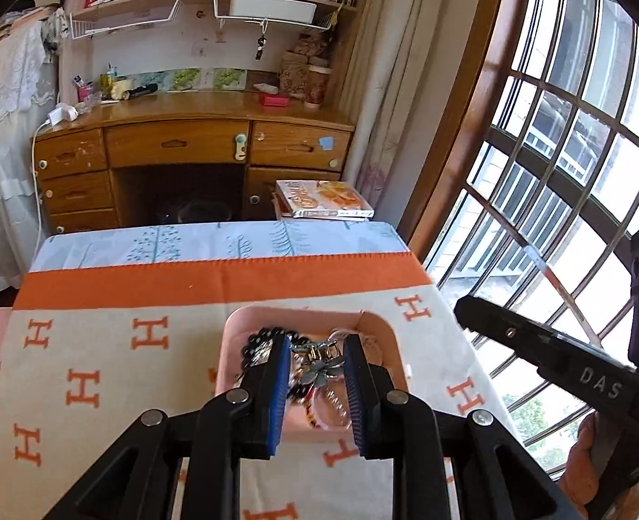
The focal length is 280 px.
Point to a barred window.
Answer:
[566,144]

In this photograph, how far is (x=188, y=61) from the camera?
0.95m

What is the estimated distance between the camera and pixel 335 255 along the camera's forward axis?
43.6 cm

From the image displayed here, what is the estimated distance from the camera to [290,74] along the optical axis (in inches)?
40.67

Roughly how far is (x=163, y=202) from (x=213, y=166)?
1.173 feet

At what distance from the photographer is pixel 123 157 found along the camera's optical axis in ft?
2.35

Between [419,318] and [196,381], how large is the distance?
297 mm

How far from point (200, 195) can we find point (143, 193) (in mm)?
263

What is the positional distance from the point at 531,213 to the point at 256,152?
0.82 m

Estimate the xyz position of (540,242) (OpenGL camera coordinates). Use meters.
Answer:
(0.536, 0.049, -0.531)

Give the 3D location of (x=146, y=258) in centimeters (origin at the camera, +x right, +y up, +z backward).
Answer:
(-24.7, 0.5, -35.1)

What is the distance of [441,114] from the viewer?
693 mm

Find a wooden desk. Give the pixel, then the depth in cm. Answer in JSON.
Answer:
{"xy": [186, 140], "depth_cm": 75.7}

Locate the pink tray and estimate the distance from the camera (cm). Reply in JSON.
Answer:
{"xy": [387, 328], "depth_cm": 29.4}

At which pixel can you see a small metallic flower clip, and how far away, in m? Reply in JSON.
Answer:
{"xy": [319, 367], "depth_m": 0.267}

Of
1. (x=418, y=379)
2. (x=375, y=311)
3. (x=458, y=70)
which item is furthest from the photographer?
(x=458, y=70)

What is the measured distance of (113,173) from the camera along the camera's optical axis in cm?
75.1

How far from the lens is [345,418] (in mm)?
247

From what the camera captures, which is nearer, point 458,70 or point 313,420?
point 313,420

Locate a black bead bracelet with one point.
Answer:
(255, 344)

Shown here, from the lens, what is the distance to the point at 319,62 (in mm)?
1032

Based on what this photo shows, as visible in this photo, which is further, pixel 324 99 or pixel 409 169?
pixel 324 99
